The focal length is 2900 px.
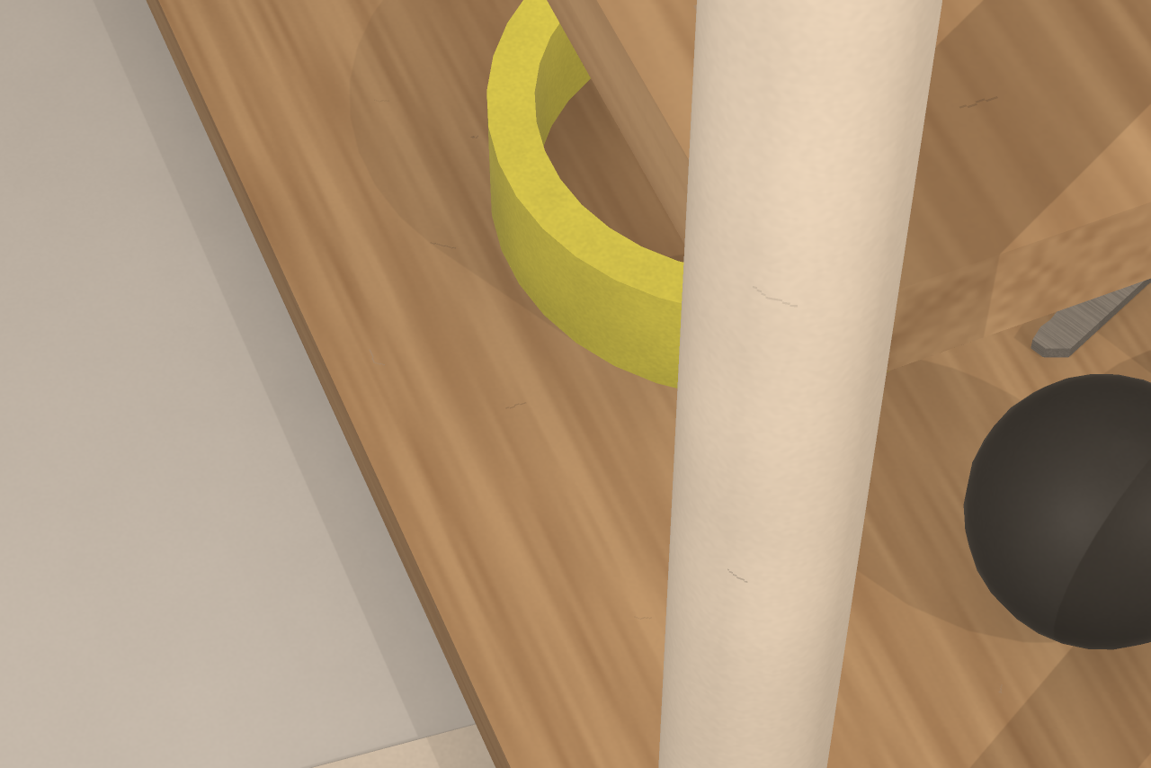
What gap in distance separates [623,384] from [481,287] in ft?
0.105

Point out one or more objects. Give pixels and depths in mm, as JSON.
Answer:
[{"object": "ball", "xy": [1068, 511], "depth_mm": 433}]

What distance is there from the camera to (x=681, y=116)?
0.850ft

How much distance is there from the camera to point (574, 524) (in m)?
0.476

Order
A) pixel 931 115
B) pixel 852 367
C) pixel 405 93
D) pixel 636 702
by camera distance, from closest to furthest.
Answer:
pixel 852 367 < pixel 931 115 < pixel 636 702 < pixel 405 93

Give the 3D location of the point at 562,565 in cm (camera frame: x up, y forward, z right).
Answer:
(-2.9, 47.2, -0.2)

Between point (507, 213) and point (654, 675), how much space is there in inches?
3.41

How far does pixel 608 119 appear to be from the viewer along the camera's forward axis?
52.6 centimetres

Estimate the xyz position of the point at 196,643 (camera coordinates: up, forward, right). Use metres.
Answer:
(-0.043, 0.479, -0.062)

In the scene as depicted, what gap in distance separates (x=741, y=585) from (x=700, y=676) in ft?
0.065

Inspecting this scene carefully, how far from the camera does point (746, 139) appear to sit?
0.214 metres

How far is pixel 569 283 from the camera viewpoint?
486mm

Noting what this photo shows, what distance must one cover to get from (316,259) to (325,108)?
0.114 ft

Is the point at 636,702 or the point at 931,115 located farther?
the point at 636,702

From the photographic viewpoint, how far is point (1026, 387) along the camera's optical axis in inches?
19.38

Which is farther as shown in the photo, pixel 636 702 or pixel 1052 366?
pixel 1052 366

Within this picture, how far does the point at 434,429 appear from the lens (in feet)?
1.598

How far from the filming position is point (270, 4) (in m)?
0.543
